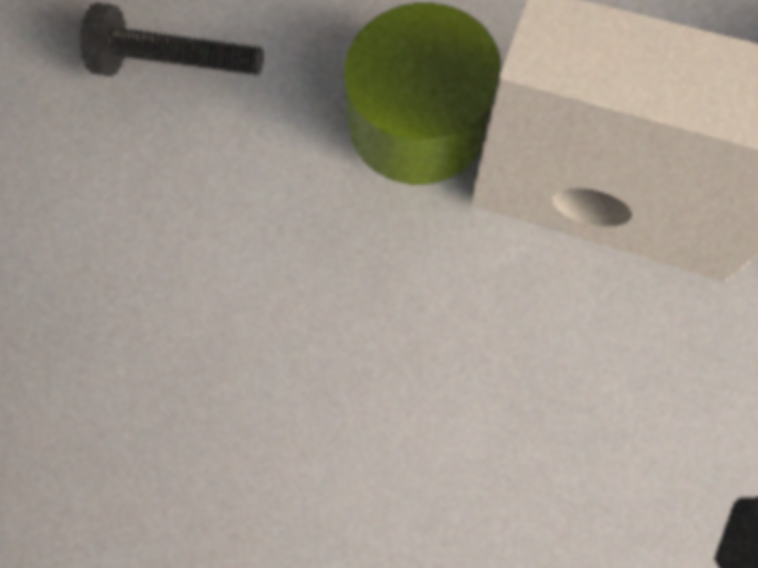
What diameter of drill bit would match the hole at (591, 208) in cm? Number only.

2.3

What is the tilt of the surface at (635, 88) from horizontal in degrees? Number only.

0

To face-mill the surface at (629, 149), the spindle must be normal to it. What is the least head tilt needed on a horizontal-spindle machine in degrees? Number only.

0

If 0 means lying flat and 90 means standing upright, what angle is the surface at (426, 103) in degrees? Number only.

0

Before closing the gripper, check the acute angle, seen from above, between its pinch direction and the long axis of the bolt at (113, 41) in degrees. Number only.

13

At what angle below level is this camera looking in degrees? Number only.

72

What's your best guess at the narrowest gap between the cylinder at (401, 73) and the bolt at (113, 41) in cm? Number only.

3.2

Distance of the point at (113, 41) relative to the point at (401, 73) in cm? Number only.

10.1

